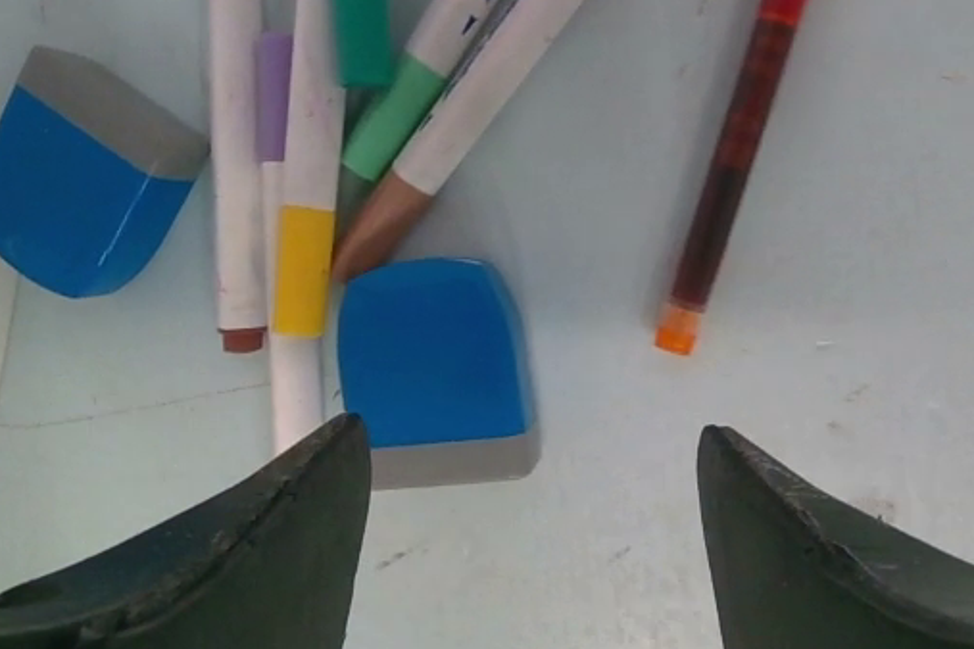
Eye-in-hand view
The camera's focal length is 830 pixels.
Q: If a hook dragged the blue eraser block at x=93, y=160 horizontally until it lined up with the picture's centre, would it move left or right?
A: Right
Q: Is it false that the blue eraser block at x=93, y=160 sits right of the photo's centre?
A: Yes
